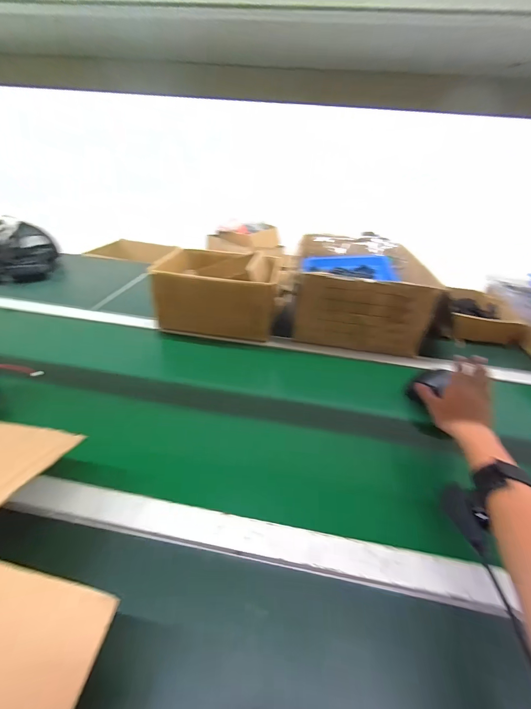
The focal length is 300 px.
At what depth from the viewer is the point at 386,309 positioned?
26.12 inches

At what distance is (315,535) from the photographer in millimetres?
368

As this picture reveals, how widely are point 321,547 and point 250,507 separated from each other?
52.4cm

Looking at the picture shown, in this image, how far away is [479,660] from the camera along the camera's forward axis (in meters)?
0.304

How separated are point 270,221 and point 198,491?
228.5cm

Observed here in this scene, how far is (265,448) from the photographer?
0.893 m

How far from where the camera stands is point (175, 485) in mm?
806

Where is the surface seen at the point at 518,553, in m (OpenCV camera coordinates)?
(0.226, 0.178, 0.273)

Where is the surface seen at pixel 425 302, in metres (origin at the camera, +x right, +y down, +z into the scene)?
(0.341, -0.111, 0.650)

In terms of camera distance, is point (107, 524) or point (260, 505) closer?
point (107, 524)

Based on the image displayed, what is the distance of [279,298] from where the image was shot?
689 mm

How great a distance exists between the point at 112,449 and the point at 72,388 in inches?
7.03

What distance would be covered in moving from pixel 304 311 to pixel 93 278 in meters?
0.857

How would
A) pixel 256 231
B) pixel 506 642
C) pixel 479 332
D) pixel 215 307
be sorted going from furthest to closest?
1. pixel 256 231
2. pixel 479 332
3. pixel 215 307
4. pixel 506 642

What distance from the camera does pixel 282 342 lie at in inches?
29.86

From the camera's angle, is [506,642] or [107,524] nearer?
[506,642]

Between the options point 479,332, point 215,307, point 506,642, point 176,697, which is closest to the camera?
point 506,642

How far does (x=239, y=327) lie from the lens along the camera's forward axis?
29.44 inches

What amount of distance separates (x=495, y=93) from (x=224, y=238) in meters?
1.549

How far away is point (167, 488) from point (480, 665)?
0.680 m

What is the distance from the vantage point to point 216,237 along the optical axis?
207.3 centimetres

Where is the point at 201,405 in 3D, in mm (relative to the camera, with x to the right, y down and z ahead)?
(-185, 146, 878)

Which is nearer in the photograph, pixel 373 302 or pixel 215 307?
pixel 373 302
